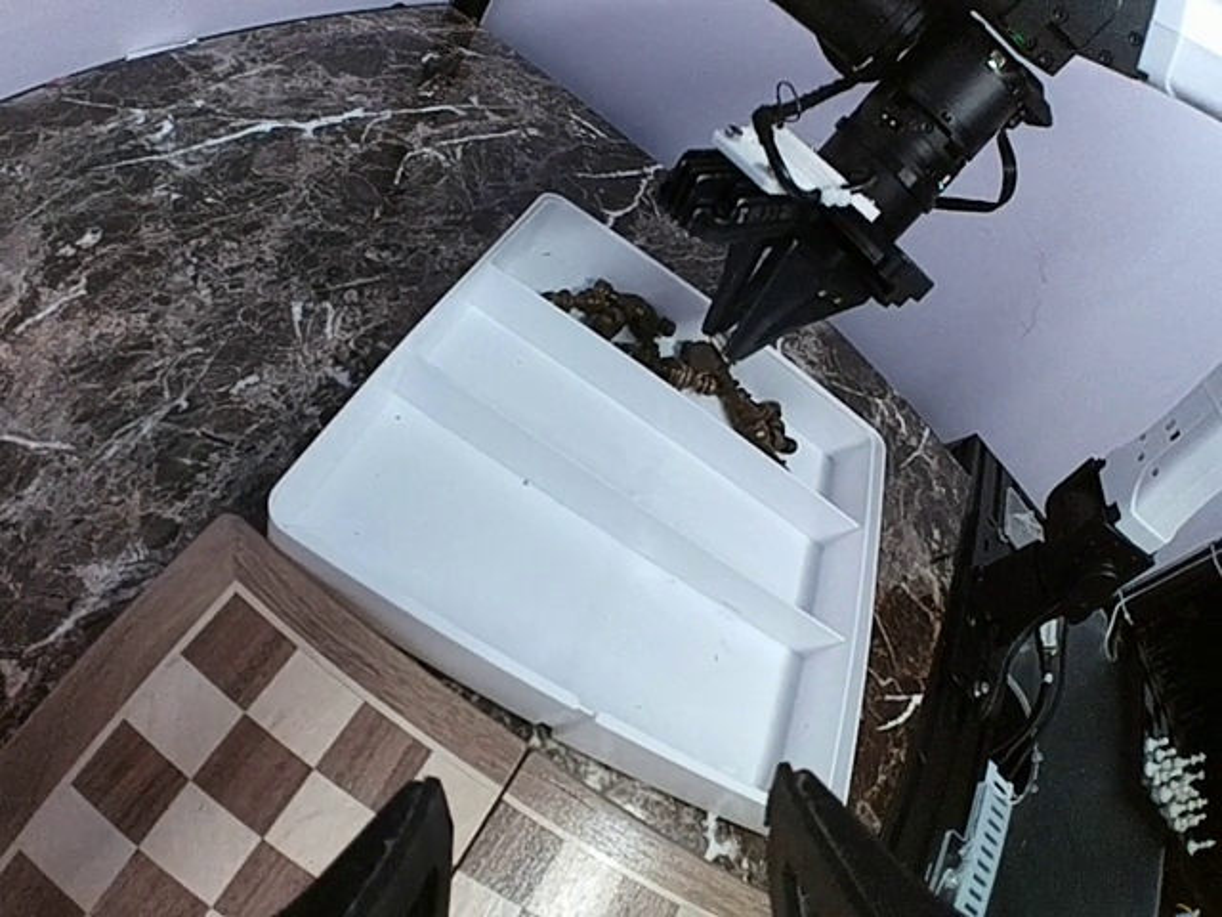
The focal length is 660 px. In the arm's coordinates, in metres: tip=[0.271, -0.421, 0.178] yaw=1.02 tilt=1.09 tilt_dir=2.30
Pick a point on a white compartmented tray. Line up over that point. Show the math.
White compartmented tray: at (554, 524)
Where the gripper would land: (400, 827)
Error right in the image ~ 0.058 m
Error up in the image ~ 0.144 m
Image right, in the arm's axes = (cos(yaw), sin(yaw)) = (cos(1.02), sin(1.02)) = (0.523, 0.852)
Image up, in the arm's axes = (-sin(yaw), cos(yaw)) = (-0.852, 0.523)
Move = error right * image right + error up * image up = 0.058 * (0.523, 0.852) + 0.144 * (-0.852, 0.523) = (-0.092, 0.125) m
Goal = tip + move = (0.271, -0.421) + (-0.092, 0.125) = (0.179, -0.296) m
Length of the move = sqrt((-0.092)**2 + 0.125**2) = 0.155 m
Lined up before moving (within 0.02 m)? 0.155 >= 0.02, so no
